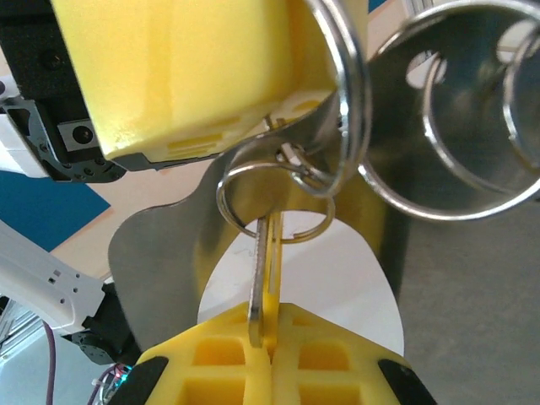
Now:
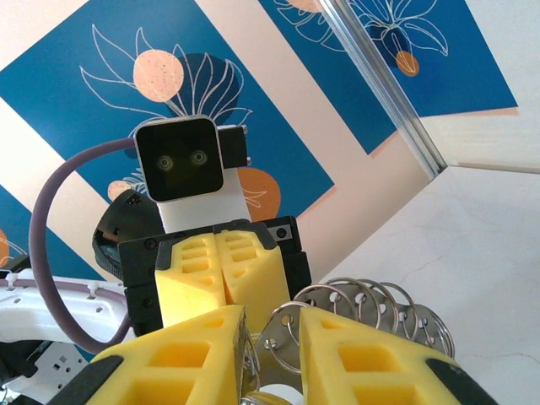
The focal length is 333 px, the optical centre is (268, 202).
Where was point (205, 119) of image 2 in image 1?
moved
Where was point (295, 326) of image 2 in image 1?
moved
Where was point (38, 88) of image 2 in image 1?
out of view
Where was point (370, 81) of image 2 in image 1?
out of view
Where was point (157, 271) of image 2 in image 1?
moved
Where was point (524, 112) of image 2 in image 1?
out of view
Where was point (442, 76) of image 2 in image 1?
out of view
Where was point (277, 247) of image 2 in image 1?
moved
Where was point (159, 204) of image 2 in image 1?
moved
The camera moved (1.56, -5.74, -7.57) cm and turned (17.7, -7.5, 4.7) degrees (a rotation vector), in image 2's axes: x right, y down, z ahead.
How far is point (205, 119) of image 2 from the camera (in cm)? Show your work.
In image 1: it moved, so can't triangulate
Depth by eye ≈ 17.5 cm
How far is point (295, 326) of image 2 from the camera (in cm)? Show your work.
In image 1: it moved, so can't triangulate
Depth by eye ≈ 11.8 cm
